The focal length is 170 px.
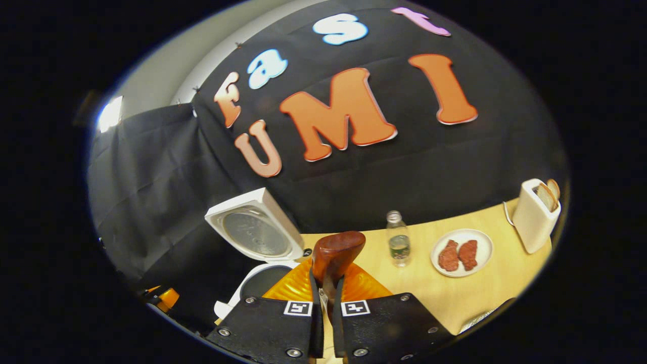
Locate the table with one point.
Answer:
(485, 292)

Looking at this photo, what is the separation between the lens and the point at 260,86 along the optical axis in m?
0.55

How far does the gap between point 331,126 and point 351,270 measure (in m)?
0.53

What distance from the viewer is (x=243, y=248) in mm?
410

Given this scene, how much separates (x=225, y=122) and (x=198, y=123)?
369mm

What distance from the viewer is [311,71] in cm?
44.4

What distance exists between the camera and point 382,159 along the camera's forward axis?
528 mm

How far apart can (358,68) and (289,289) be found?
0.60 meters

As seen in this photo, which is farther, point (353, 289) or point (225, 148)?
point (225, 148)

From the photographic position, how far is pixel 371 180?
1.922 feet

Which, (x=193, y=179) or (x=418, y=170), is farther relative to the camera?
(x=193, y=179)

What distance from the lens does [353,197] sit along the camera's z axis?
2.163 feet

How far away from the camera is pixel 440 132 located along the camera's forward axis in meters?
0.39

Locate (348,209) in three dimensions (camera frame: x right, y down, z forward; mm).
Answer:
(103, 119, 701)

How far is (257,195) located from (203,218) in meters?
0.84

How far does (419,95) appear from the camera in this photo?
36.2 cm

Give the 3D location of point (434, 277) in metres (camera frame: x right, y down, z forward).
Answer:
(0.296, 0.282, 0.292)

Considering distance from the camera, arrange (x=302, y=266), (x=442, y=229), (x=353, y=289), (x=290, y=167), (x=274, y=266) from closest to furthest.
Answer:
1. (x=353, y=289)
2. (x=302, y=266)
3. (x=274, y=266)
4. (x=442, y=229)
5. (x=290, y=167)
